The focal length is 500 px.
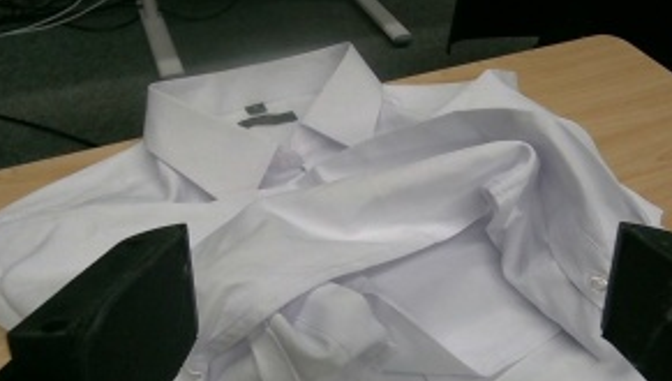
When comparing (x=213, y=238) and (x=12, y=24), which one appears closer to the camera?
(x=213, y=238)

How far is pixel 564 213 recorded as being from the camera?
0.27 m

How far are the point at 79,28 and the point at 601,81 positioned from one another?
1650 mm

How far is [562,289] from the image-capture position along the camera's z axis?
27.4 cm

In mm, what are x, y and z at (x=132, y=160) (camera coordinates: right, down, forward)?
(-145, -21, 363)

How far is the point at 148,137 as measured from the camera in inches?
13.71

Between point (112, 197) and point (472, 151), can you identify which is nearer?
point (472, 151)

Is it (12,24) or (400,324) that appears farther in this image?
(12,24)

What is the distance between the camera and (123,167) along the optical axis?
360 millimetres

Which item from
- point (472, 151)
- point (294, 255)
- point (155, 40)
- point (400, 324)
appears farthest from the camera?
point (155, 40)

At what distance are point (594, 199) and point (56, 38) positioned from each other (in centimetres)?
174.9

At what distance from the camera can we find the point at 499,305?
0.954ft

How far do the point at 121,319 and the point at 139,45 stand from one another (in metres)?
1.71

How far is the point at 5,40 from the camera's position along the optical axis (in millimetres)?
1588

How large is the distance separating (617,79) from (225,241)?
42.8 centimetres

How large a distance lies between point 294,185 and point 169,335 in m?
0.26

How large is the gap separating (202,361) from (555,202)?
0.20 m

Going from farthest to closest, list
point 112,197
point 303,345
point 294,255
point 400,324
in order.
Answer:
point 112,197, point 400,324, point 294,255, point 303,345

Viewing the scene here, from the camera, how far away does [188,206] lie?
0.33 metres

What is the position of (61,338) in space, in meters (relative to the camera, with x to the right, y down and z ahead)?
(-0.033, 0.018, 0.061)

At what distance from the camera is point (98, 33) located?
5.397 ft

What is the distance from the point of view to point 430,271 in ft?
0.97

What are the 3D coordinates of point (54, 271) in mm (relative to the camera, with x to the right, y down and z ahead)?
(-158, 45, 282)
